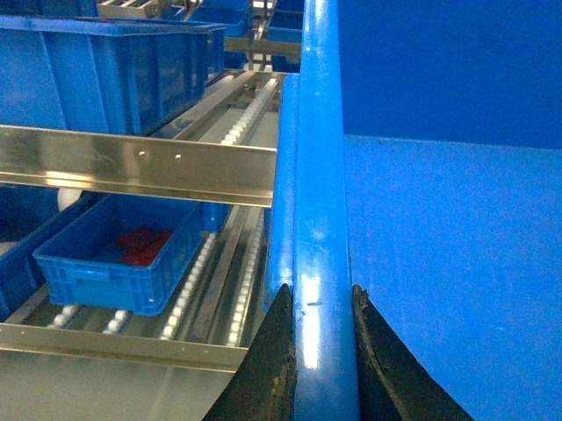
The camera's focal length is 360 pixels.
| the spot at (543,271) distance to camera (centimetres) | 26 |
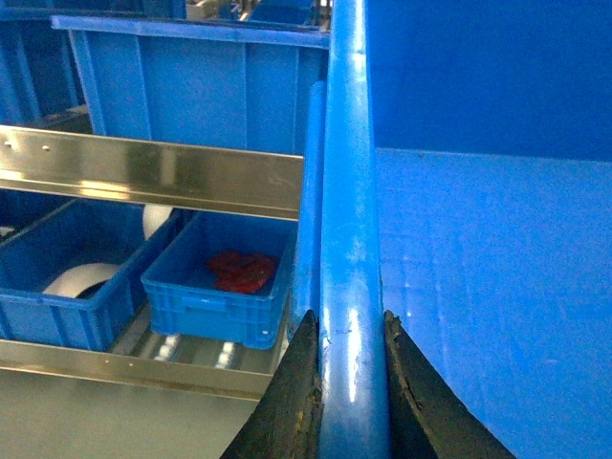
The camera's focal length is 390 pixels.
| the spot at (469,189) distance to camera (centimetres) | 30 |
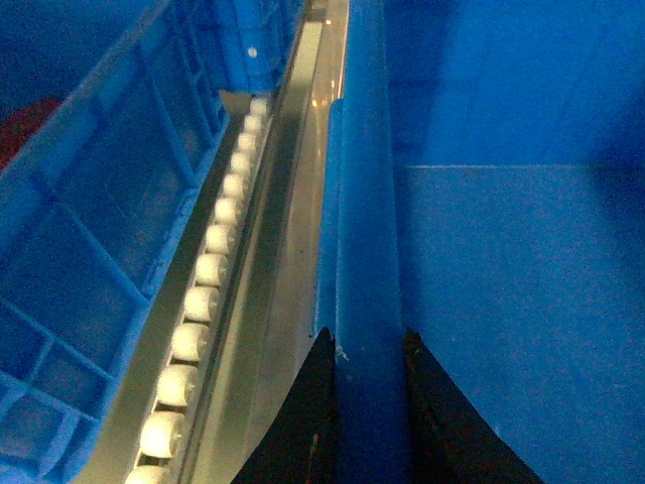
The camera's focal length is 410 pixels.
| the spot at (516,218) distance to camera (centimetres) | 29 |
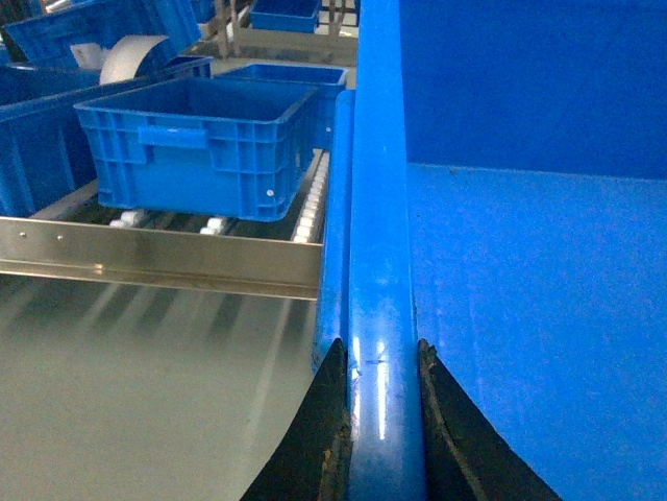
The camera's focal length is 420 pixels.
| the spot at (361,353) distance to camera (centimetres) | 9 |
